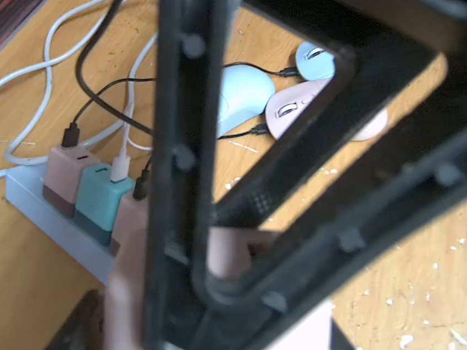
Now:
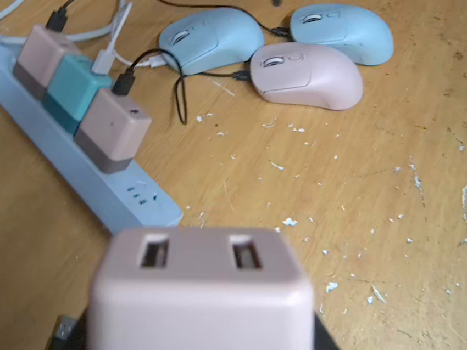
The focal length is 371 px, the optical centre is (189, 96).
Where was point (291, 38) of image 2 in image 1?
[301, 78]
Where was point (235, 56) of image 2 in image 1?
[249, 112]
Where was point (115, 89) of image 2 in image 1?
[135, 193]
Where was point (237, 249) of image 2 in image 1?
on the gripper
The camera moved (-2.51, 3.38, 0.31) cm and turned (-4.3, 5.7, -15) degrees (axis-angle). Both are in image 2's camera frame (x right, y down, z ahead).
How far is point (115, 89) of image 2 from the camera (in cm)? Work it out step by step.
Same point in image 1: (135, 193)
Lens distortion: small, but non-square pixels can throw off triangulation
Estimated depth: about 25.9 cm
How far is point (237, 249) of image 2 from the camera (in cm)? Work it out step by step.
Same point in image 1: it moves with the camera, so can't triangulate
Estimated depth: about 7.6 cm
